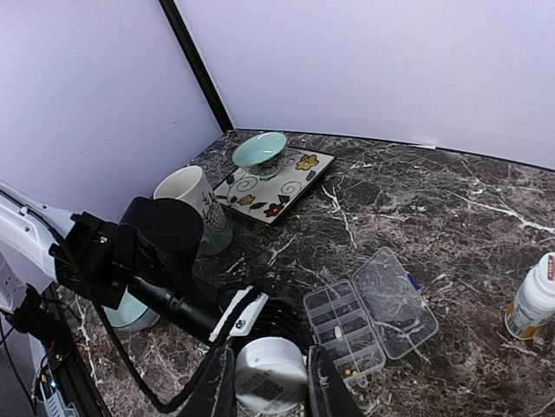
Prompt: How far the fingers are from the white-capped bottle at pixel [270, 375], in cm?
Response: It's 1.4 cm.

